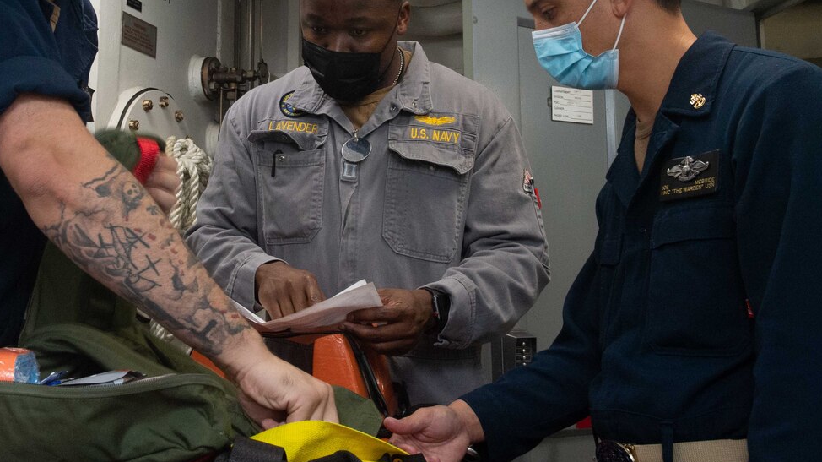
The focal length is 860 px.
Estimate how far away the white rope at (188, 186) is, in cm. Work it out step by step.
Edges: (179, 137), (185, 233)
Actual size ≈ 33.2 cm
Apparent size = √((185 − 179)² + (233 − 137)²) = 96 px
Depth = focal length × actual size / apparent size = 860 × 33.2 / 96 = 297.4 cm
